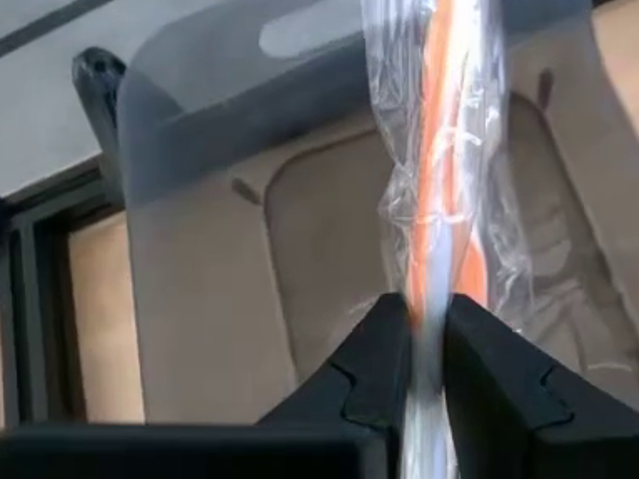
The scene depth at the grey bin seen at (216, 267) is 23.2 centimeters.
The grey bin seen at (216, 267) and the spot at (322, 131) are 7.3 centimeters apart.
The distance from the camera to the spot at (629, 174) is 18.8 centimeters.
Measured in 3D, the distance from the spot at (140, 252) to the spot at (629, 174) is 20.3 centimeters.
Between the spot at (216, 171) and the spot at (349, 301), the greater distance from the camera belongs to the spot at (216, 171).
Of the two, the spot at (591, 396) and the spot at (322, 131), the one nearest the camera is the spot at (591, 396).
